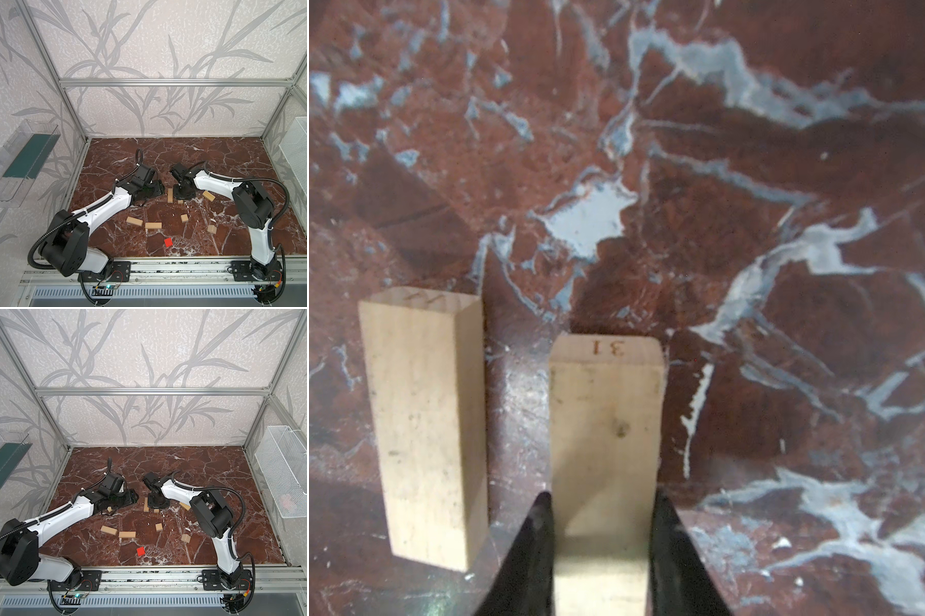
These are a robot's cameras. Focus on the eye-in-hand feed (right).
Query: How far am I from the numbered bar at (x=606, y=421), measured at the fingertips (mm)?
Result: 33 mm
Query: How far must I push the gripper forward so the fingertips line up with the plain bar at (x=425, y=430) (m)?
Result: 0.005 m
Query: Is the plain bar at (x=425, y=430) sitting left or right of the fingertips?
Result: Left
